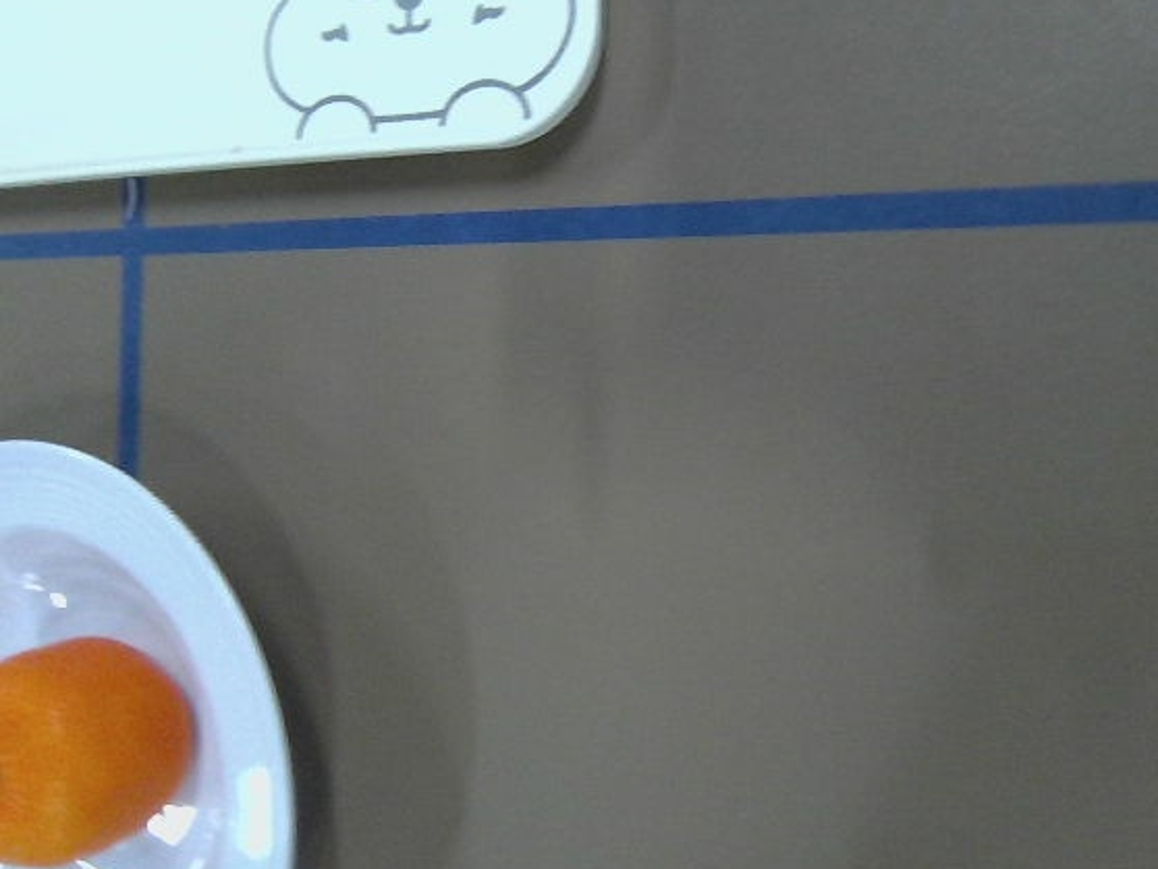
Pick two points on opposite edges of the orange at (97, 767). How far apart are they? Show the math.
True span ~ 6.8 cm
Opposite edges: (97, 637), (97, 851)
Span in pixels = 851 - 637 = 214 px
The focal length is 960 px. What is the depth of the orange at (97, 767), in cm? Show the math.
Depth = focal length * true span / span in pixels = 960 * 6.8 / 214 = 30.5 cm
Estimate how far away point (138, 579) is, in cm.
31.7
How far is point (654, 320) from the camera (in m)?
0.282
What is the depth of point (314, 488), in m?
0.324
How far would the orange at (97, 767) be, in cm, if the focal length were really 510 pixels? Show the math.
Depth = focal length * true span / span in pixels = 510 * 6.8 / 214 = 16.2 cm
